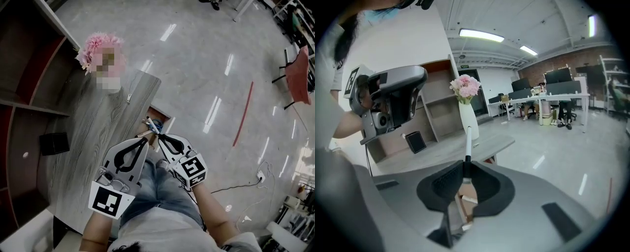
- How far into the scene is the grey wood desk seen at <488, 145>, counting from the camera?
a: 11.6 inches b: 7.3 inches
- a
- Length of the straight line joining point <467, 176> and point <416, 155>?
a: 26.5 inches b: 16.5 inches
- b
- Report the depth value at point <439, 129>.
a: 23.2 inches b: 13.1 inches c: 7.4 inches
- a
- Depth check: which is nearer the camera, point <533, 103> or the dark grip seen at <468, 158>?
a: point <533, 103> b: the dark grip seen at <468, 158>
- b
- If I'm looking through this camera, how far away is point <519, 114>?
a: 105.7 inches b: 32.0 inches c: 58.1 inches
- a
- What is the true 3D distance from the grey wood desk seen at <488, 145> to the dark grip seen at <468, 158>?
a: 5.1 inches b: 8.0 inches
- b
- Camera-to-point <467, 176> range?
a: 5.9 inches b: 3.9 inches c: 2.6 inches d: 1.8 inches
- b
